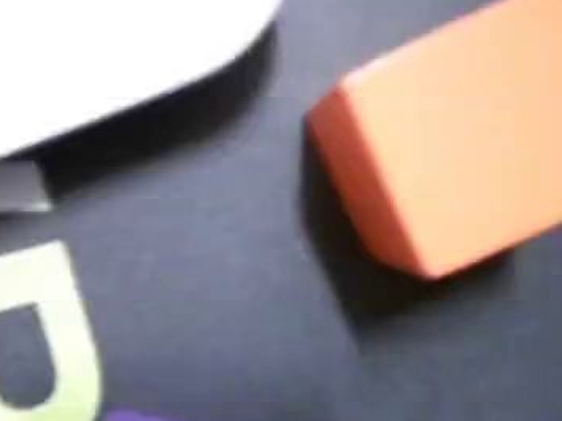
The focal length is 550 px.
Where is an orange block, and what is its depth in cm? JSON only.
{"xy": [480, 134], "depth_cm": 7.5}
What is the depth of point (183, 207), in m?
0.105
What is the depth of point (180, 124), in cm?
10.3
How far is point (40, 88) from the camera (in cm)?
10.0
